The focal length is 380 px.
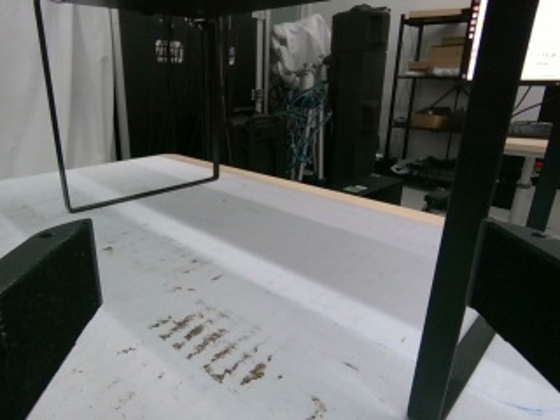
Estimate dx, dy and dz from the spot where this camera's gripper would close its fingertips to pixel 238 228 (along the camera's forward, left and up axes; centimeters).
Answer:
(24.3, 3.8, -1.1)

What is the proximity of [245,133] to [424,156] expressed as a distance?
184.9cm

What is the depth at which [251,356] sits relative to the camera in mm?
194

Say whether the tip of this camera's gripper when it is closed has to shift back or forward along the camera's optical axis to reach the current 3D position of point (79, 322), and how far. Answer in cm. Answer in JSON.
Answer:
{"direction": "back", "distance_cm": 3.4}

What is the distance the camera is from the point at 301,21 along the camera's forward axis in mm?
2686

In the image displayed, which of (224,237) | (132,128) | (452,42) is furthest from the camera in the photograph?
(452,42)

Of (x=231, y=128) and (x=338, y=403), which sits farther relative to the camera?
(x=231, y=128)

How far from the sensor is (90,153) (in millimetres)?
1735

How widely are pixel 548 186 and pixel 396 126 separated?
2993mm

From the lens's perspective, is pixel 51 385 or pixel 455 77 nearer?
pixel 51 385

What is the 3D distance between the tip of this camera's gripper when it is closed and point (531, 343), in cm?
6.4

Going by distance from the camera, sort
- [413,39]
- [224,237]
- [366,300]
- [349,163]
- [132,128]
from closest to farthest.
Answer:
[366,300]
[224,237]
[132,128]
[349,163]
[413,39]

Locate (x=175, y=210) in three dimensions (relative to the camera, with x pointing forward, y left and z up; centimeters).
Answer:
(39.5, 11.0, -0.1)

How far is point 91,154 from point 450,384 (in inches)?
73.53

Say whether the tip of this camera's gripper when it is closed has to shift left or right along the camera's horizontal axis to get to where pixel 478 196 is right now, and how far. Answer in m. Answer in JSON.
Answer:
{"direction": "right", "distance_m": 0.062}

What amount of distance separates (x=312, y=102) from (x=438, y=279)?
239.6cm

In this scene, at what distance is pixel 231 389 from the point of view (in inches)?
6.80

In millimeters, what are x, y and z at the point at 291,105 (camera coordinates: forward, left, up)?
(2433, -68, 662)

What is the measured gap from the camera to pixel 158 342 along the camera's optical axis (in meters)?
0.199

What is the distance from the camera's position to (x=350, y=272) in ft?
0.933

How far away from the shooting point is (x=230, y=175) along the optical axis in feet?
1.767

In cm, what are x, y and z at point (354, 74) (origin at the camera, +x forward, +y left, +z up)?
(234.0, -44.5, 82.1)

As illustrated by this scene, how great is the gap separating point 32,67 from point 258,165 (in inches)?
45.98

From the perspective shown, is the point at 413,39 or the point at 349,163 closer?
the point at 349,163

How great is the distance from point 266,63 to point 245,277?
2616mm

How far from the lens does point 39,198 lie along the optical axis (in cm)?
41.6

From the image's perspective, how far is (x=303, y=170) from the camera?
102.71 inches
